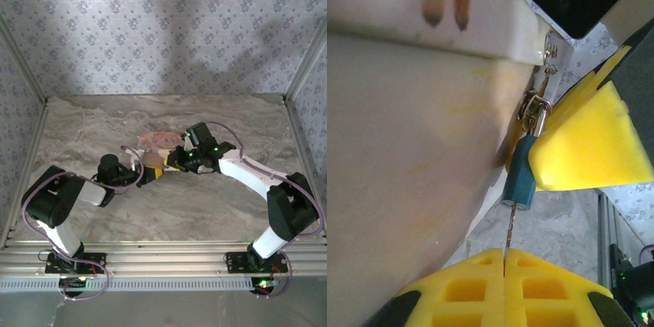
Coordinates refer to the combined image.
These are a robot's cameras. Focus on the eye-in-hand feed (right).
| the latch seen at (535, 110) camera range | 0.108m |
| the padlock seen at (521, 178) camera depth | 0.092m |
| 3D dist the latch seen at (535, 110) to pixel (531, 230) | 0.253m |
